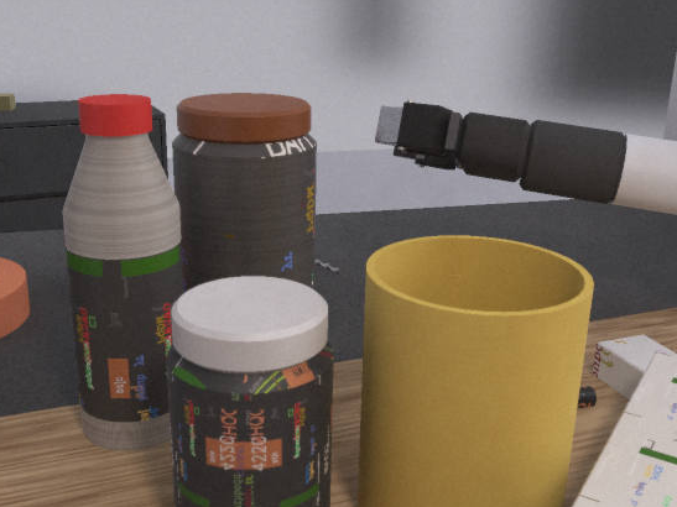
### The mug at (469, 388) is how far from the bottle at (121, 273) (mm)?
The distance is about 156 mm.

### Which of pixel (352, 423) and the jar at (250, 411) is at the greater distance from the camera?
Pixel (352, 423) is further away.

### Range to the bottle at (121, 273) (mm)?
That's 336 mm.

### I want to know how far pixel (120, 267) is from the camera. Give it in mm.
The camera is 335 mm from pixel (120, 267).

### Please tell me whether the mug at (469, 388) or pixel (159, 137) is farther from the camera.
It would be pixel (159, 137).

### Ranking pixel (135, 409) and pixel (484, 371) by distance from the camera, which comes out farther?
Pixel (135, 409), I'd say.

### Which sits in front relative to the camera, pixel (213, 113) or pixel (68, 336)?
Pixel (213, 113) is nearer.

